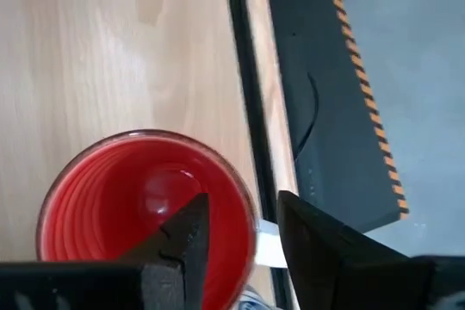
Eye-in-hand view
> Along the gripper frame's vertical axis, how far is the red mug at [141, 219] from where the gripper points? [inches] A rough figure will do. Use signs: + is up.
-2
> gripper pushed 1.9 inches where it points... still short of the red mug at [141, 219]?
Yep
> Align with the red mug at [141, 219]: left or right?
left
